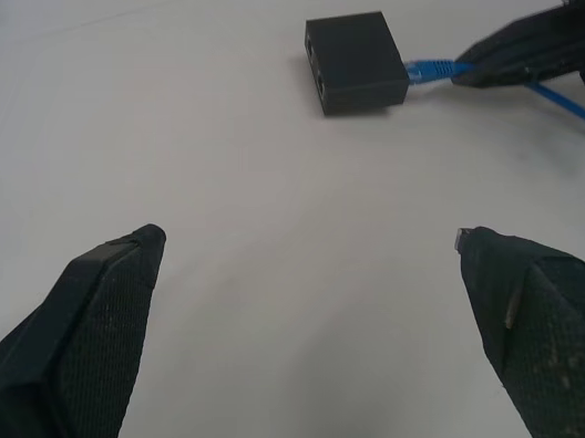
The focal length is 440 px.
To grasp the small black box, what opening width is needed? Answer in m. Answer in a sentence. Answer: I'd say 0.048 metres.
For this image, determine the depth of the small black box. Answer in m. Tell me briefly. Answer: Roughly 0.229 metres.
